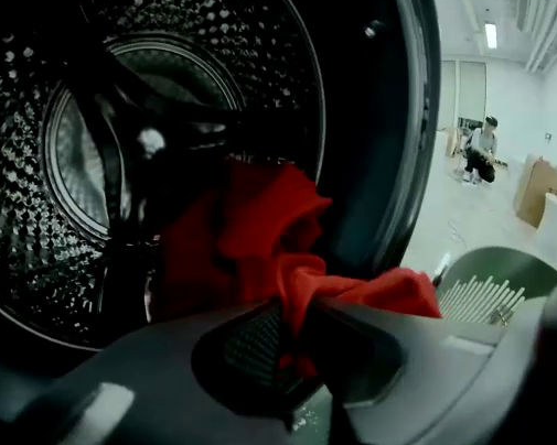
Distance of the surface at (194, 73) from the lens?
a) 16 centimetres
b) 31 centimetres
b)
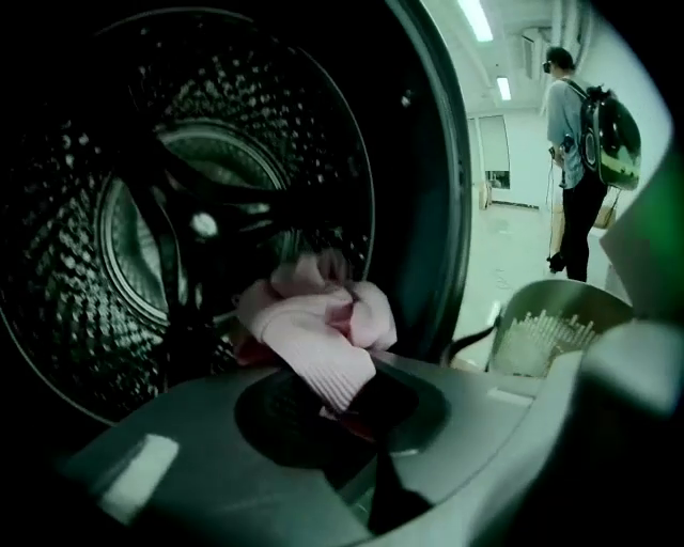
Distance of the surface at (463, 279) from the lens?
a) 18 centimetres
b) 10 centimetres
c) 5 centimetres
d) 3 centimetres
a)
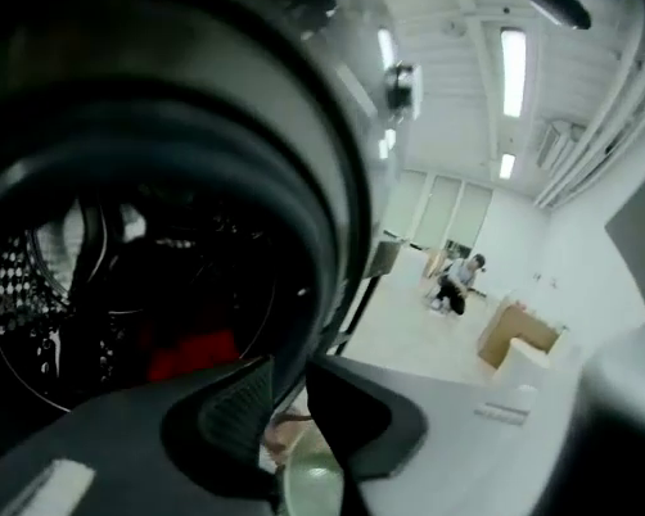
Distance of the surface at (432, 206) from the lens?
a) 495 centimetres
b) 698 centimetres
a)
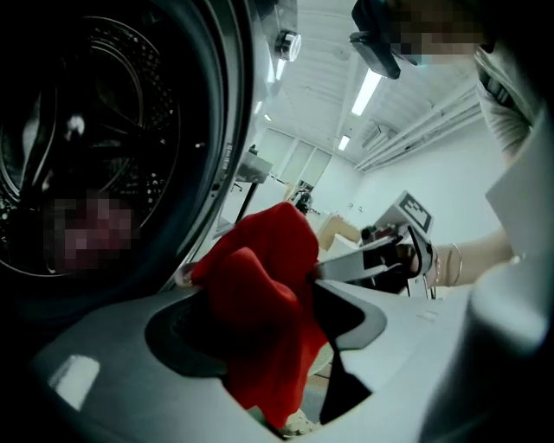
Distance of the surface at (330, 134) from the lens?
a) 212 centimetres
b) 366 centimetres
b)
